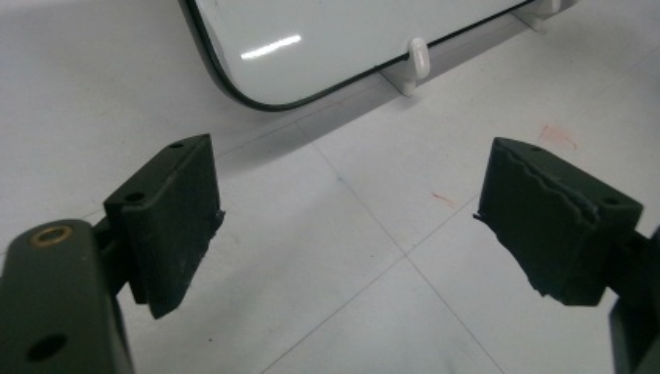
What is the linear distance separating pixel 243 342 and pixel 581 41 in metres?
0.37

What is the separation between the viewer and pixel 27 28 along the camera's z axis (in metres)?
0.18

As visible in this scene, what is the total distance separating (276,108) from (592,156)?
0.22 meters

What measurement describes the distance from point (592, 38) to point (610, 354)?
0.29 m

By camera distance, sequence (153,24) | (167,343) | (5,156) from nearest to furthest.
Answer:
(167,343), (5,156), (153,24)

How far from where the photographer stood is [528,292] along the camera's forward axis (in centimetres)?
16.7

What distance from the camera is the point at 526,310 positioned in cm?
16.2

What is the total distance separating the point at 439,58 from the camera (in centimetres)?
24.7

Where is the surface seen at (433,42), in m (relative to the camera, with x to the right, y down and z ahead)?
(0.064, -0.089, 0.207)

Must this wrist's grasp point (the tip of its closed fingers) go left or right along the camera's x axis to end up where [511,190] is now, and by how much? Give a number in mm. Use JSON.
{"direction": "right", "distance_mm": 43}

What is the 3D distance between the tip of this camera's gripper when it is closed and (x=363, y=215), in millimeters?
66

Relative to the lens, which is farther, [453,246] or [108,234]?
[453,246]

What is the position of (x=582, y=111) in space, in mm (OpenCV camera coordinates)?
(190, -57, 252)

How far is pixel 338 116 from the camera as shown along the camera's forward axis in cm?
20.0

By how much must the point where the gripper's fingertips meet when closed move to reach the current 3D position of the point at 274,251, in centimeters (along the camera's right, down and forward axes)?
(-2.9, 3.3, 4.4)

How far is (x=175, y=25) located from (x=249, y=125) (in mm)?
89

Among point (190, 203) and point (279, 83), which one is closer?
point (190, 203)

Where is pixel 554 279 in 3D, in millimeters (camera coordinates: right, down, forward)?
(51, 21, 76)

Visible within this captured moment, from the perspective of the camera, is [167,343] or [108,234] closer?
[108,234]

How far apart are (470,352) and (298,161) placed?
12.0cm

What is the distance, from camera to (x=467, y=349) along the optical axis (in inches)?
5.77

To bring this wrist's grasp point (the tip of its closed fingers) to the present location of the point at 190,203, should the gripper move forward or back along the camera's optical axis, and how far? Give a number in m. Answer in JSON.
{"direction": "back", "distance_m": 0.024}

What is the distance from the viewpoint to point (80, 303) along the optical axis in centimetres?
5.1

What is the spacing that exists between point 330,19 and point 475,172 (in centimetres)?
11.8

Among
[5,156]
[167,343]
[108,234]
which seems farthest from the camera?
[5,156]

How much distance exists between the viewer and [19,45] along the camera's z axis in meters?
0.18

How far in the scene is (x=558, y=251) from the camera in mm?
74
